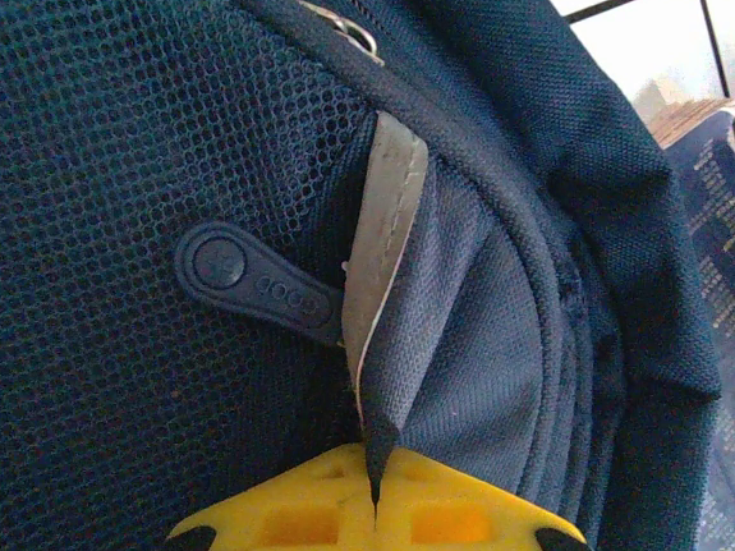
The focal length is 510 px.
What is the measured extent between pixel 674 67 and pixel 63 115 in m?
0.233

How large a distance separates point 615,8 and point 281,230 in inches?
7.25

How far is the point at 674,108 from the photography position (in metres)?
0.212

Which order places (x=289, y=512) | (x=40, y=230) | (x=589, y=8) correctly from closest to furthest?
(x=289, y=512) → (x=40, y=230) → (x=589, y=8)

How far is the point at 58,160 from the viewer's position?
0.092 meters

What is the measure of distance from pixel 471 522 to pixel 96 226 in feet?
0.268

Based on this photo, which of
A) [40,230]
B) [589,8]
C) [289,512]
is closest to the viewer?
[289,512]

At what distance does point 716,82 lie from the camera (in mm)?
228

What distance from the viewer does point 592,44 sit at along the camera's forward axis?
20.0 cm

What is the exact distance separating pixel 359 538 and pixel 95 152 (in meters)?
0.081

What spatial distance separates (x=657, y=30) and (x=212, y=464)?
237mm

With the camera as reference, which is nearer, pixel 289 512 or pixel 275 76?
pixel 289 512

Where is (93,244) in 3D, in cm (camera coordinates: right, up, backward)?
(-5.1, 0.6, -9.3)

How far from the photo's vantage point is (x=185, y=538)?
0.199 feet

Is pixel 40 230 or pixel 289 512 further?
pixel 40 230

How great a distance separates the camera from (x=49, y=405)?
91 millimetres

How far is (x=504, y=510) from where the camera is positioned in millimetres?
68

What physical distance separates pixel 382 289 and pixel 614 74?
0.566 ft

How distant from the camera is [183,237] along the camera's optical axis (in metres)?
0.094

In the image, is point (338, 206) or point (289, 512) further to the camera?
point (338, 206)

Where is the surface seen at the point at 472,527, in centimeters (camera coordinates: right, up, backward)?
(1.5, -3.5, -7.0)

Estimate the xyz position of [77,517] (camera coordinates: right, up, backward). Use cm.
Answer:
(-5.5, -4.6, -9.2)

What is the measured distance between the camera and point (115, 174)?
9.4 centimetres
